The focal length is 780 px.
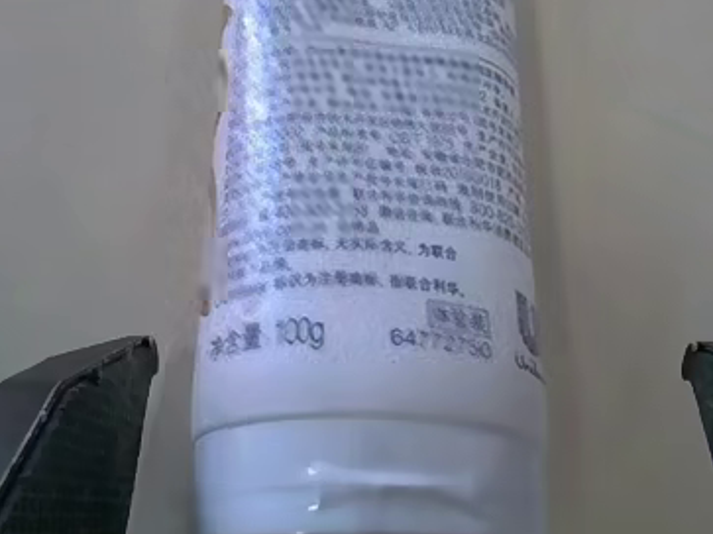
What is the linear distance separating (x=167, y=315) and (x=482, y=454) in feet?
0.174

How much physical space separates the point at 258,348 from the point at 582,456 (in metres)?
0.048

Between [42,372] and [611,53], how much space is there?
0.116m

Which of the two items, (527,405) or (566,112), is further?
(566,112)

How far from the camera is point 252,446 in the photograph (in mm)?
84

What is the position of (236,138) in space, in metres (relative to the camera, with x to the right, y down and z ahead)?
(-0.016, -0.017, 0.105)

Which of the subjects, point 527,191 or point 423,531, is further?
point 527,191

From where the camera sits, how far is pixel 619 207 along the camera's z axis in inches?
5.17

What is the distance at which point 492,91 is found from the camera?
0.113 metres

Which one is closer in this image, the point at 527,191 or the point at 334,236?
the point at 334,236

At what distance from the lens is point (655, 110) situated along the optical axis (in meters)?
0.142

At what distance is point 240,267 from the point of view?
0.312 feet

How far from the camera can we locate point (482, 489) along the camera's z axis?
8.4cm

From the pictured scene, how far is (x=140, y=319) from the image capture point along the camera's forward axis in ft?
0.373

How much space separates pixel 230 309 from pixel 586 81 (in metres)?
0.085

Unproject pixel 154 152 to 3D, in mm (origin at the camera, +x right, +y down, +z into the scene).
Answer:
(-33, -18, 127)

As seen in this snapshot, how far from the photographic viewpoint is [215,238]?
0.101m

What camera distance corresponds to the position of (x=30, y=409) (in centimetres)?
7.0

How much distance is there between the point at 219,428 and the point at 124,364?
0.013m

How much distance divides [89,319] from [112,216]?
0.058 ft

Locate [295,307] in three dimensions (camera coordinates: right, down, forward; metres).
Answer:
(-0.007, 0.005, 0.090)
